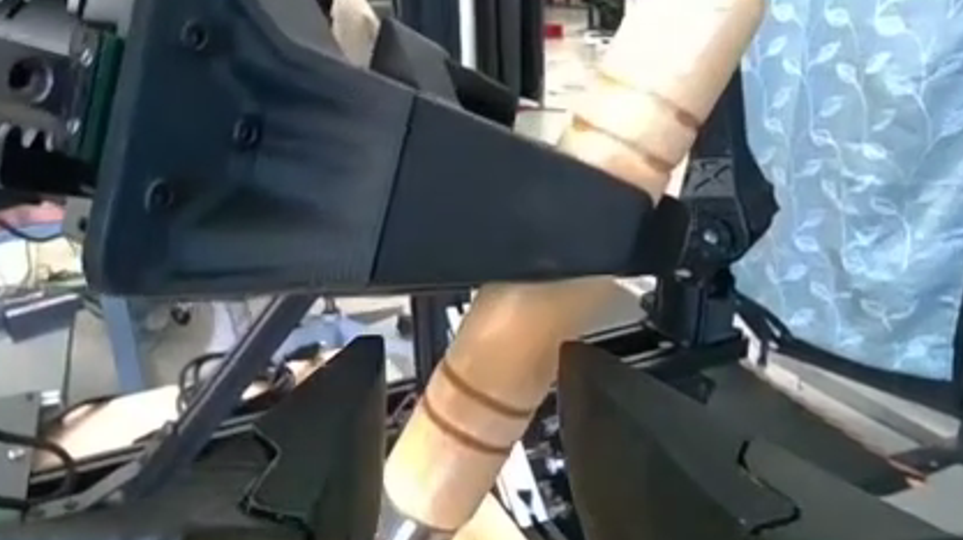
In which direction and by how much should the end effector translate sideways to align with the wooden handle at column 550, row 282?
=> Approximately 0.012 m to the right.
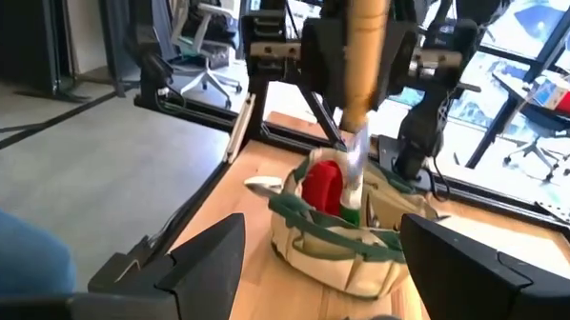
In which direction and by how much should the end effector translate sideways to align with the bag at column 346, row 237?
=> Approximately 0.040 m to the right.
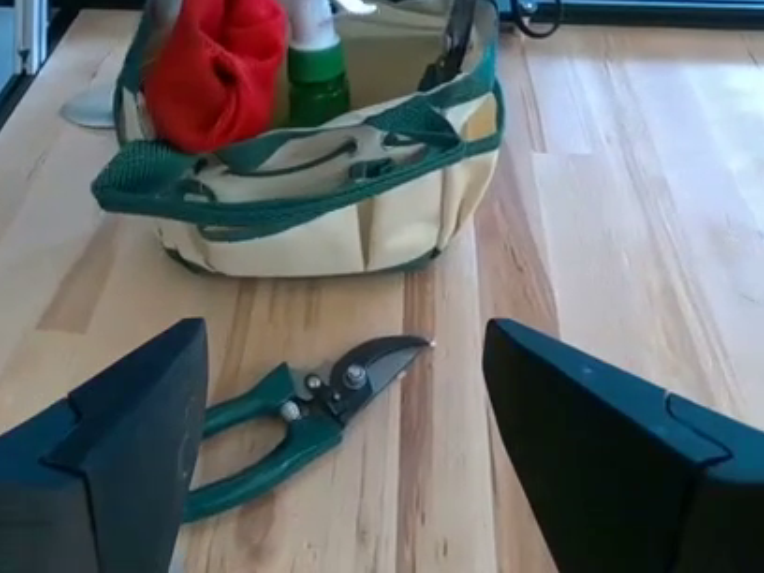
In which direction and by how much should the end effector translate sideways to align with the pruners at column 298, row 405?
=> Approximately 0.012 m to the left.
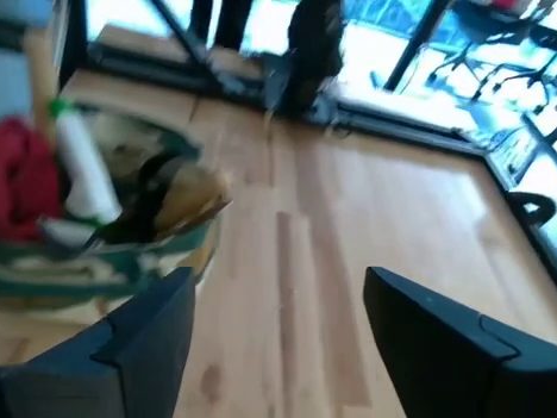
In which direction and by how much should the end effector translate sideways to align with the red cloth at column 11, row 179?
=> Approximately 0.174 m to the left.
